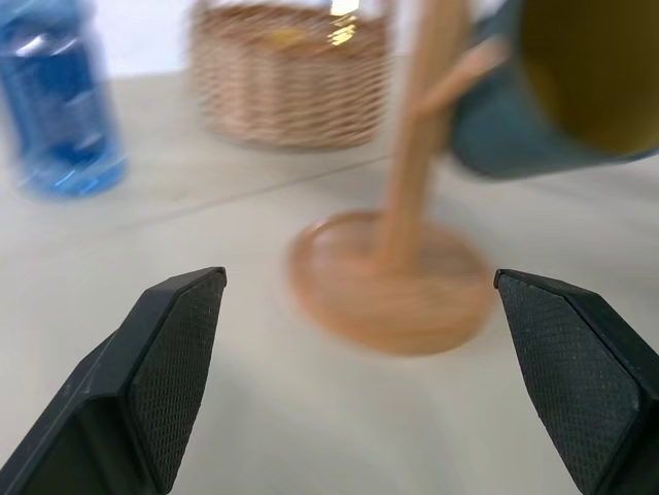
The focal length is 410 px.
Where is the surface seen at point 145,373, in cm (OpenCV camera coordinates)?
(-2.8, 1.9, 6.2)

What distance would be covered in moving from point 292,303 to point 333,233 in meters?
0.058

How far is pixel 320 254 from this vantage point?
0.254 metres

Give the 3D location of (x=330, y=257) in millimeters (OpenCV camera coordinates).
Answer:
(0, 5, 252)

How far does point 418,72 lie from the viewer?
0.578 feet

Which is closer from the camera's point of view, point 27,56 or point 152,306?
point 152,306

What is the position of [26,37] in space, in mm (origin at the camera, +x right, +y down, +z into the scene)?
(-185, -129, 245)

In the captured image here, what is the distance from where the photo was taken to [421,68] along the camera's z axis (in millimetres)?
175

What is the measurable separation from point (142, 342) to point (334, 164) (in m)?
0.329

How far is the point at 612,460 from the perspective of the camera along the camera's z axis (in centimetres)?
6.1

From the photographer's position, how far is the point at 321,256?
252mm

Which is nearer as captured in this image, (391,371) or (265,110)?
(391,371)

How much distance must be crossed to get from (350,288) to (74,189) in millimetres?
223

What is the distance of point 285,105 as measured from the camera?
1.219 ft

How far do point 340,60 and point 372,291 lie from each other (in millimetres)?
224

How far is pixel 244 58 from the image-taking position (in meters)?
0.357

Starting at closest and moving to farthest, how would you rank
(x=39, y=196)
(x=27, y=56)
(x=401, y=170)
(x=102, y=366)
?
(x=102, y=366) < (x=401, y=170) < (x=27, y=56) < (x=39, y=196)

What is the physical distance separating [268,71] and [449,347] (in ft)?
0.914

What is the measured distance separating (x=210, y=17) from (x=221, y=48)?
0.058 m

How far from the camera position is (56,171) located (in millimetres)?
291

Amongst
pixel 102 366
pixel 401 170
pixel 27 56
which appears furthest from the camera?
pixel 27 56

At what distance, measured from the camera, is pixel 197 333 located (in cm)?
8.4

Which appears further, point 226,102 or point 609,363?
point 226,102
